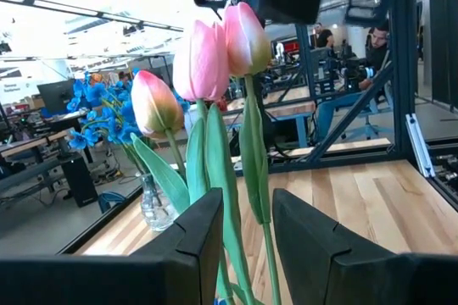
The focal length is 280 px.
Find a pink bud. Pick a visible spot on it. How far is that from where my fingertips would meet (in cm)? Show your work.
Where the fingertips would meet: at (251, 203), depth ≈ 11.0 cm
Pink bud: at (200, 62), depth ≈ 14.6 cm
Forward = object depth − fingertip depth = 14.6 − 11.0 = 3.6 cm
Right of the fingertips ≈ -2.4 cm
Down from the fingertips ≈ -6.9 cm
Straight-line distance = √(forward² + right² + down²) = √(3.6² + (-2.4)² + (-6.9)²) = 8.1 cm
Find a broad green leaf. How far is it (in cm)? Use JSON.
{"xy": [168, 178], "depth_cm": 16.3}
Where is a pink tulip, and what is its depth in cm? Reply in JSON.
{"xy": [157, 107], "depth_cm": 16.3}
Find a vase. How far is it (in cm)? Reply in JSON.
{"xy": [159, 211], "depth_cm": 55.1}
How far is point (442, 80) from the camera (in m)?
3.51
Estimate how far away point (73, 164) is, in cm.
336.9
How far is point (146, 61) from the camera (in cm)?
472.6
